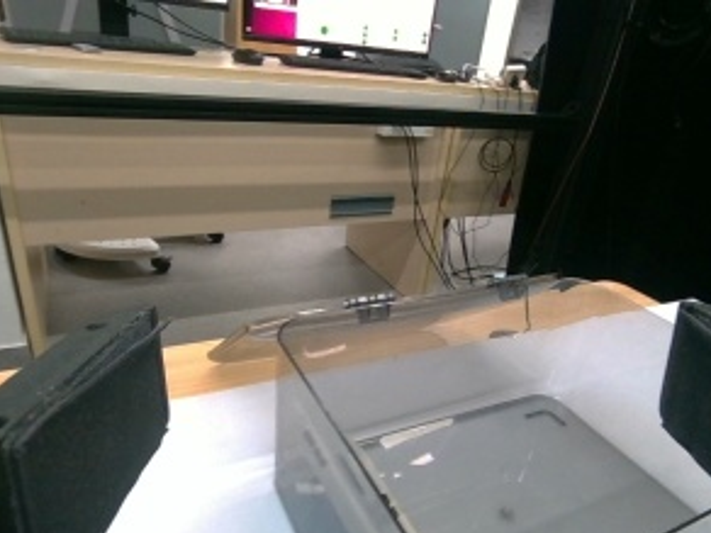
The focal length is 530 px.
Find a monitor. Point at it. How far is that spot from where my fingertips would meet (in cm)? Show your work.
Where the fingertips would meet: at (405, 327), depth ≈ 11.4 cm
Monitor: at (329, 25), depth ≈ 159.9 cm
Forward = object depth − fingertip depth = 159.9 − 11.4 = 148.5 cm
Right of the fingertips ≈ -10.1 cm
Down from the fingertips ≈ -81.9 cm
Straight-line distance = √(forward² + right² + down²) = √(148.5² + (-10.1)² + (-81.9)²) = 169.9 cm
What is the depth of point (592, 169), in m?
1.384
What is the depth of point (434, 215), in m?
1.703
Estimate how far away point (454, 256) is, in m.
1.894
